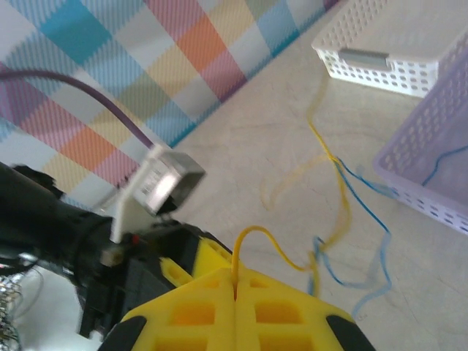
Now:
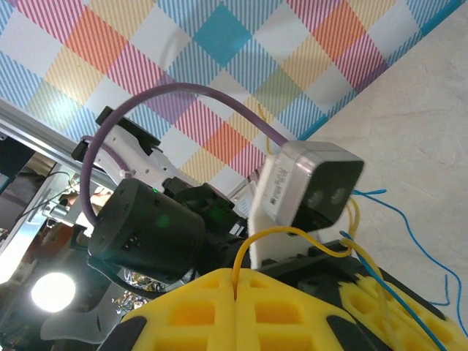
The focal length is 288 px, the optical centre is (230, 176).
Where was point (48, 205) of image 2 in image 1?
out of view
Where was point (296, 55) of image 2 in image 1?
[161, 62]
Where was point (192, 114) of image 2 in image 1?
[44, 116]
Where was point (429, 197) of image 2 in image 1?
[271, 200]
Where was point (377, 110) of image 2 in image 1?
[236, 121]
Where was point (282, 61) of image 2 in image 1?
[147, 66]
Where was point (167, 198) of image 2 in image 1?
moved
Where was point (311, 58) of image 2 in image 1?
[177, 67]
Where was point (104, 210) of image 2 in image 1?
moved
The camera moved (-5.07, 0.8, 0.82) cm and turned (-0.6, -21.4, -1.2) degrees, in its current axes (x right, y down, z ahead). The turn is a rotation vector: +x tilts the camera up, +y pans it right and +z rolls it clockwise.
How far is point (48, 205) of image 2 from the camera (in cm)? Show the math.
Match in image 1: out of view, so can't triangulate
Estimated depth ≈ 76.4 cm
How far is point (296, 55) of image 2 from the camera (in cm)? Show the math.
Match in image 1: (161, 62)
Lens distortion: small
Without the rotation = (161, 62) rotated by (0.6, 21.4, 1.2) degrees = (272, 60)
Parallax in x = 272 - 296 = -24 px
Pixels from centre = 272 - 230 = 42 px
Depth = (focal length * move right - pixels from centre * move ahead) / parallax = (288 * (-5.07) - 42 * 0.82) / (-24) = (-1460.16 - 34.44) / (-24) = -1494.6 / (-24) = 62.3 cm
